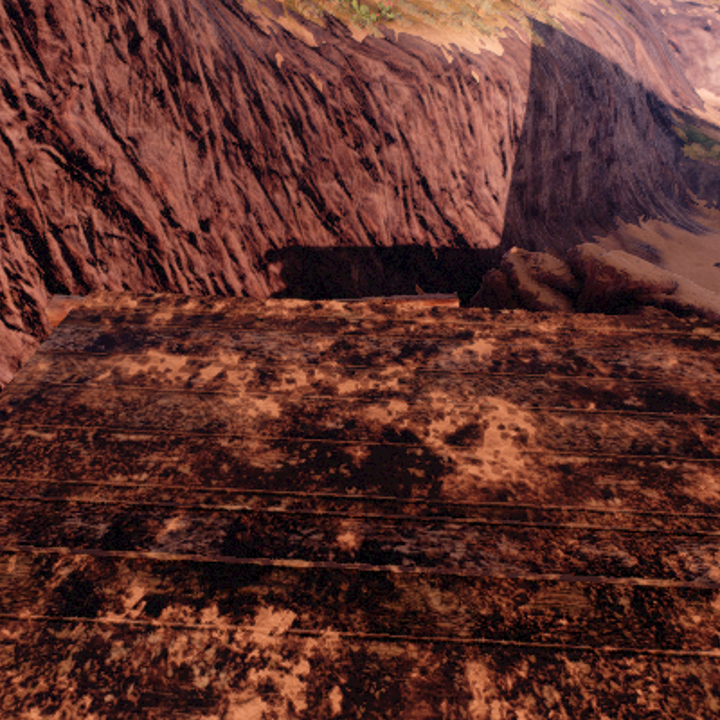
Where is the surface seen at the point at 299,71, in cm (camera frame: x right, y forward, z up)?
(-117, 1085, 550)

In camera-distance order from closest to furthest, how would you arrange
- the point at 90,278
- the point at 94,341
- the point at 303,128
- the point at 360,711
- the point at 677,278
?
the point at 360,711, the point at 94,341, the point at 90,278, the point at 303,128, the point at 677,278

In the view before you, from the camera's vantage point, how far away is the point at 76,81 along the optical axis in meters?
7.83

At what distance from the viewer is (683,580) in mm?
2174

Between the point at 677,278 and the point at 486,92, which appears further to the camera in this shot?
the point at 486,92

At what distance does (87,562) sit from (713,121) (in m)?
31.6

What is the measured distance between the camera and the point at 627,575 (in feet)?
7.15

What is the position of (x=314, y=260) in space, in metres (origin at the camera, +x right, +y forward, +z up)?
(-0.86, 10.51, 1.84)

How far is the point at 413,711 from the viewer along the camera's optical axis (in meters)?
1.75

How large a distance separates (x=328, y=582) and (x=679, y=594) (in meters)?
1.28

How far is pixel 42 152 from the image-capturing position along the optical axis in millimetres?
7605

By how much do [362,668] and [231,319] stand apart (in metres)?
2.23

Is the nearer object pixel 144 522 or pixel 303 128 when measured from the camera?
pixel 144 522

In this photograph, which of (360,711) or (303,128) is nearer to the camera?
(360,711)

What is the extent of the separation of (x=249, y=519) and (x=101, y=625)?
0.63 m

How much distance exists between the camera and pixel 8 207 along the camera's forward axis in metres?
7.37

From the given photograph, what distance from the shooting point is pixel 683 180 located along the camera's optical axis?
2220 cm

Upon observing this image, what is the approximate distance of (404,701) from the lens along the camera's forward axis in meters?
1.77

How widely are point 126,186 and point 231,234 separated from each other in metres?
1.76

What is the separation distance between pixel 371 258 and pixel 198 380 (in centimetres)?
886

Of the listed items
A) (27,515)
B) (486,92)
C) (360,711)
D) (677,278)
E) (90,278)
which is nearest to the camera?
(360,711)

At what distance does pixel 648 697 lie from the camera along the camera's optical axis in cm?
183

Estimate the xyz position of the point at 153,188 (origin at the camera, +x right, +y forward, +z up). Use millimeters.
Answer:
(-3146, 8608, 2615)
